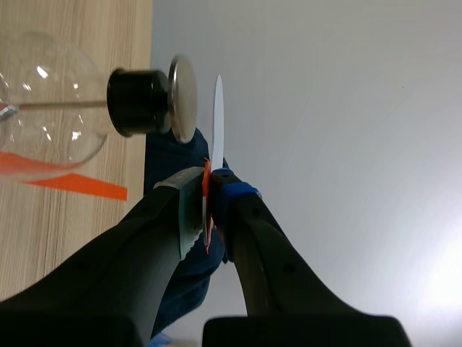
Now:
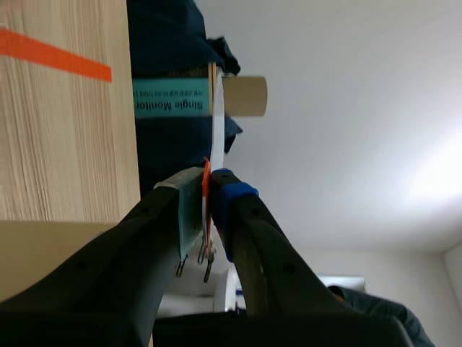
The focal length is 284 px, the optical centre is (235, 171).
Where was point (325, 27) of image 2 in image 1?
[313, 147]
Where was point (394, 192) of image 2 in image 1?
[404, 302]
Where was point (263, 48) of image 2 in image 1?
[259, 164]
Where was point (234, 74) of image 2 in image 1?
hidden
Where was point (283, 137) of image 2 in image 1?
hidden
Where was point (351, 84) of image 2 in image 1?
[342, 194]
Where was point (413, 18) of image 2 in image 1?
[386, 140]
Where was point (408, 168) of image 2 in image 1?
[413, 274]
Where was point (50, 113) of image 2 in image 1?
[74, 232]
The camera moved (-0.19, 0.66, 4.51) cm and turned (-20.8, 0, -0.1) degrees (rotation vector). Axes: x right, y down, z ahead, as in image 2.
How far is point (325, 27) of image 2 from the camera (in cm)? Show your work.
In image 1: (313, 147)
Lens distortion: small
With the camera's turn undone = (313, 147) rotated by (20.8, 0, 0.1) degrees = (321, 35)
Parallax in y = 35 − 27 = 8 px, too small to triangulate
Depth ≈ 83.4 cm
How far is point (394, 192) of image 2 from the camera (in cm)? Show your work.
In image 1: (404, 302)
Lens distortion: small
With the camera's turn undone = (404, 302) rotated by (20.8, 0, 0.1) degrees = (389, 191)
Parallax in x = 389 − 394 = -5 px, too small to triangulate
Depth ≈ 157.0 cm
